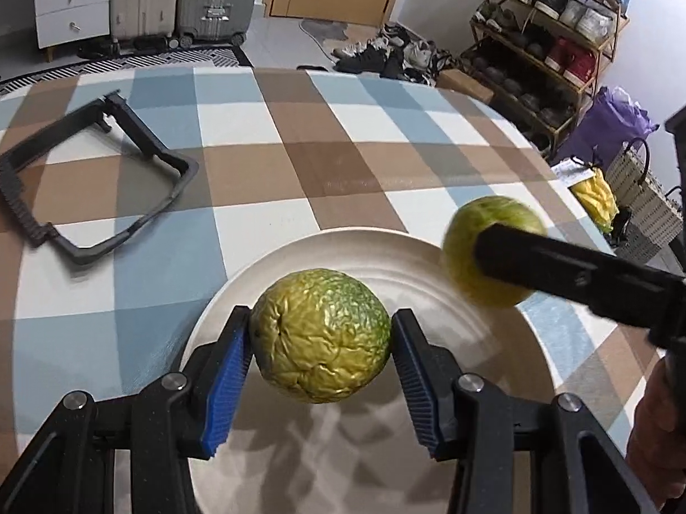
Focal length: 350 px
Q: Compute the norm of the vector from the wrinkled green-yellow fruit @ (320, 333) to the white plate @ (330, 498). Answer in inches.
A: Just about 3.6 inches.
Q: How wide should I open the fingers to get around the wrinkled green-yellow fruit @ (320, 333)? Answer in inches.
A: Just about 1.8 inches.
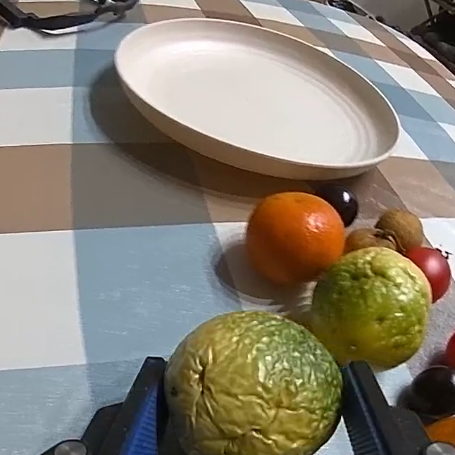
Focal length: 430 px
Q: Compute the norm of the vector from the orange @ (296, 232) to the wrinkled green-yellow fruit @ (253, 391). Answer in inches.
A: Just about 3.3 inches.
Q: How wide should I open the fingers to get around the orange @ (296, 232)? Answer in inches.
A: Just about 1.6 inches.
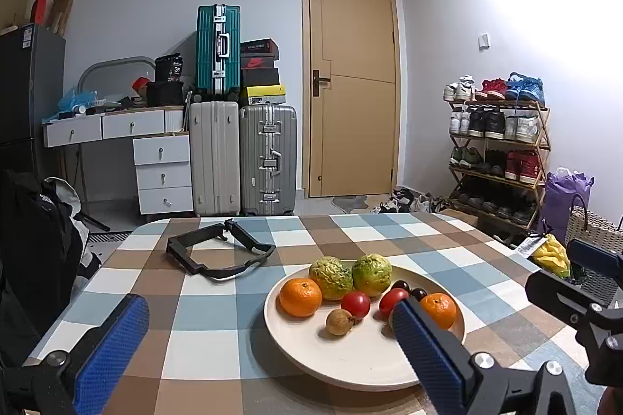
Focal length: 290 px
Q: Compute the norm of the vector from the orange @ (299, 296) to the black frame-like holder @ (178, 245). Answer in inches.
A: Just about 8.1 inches.
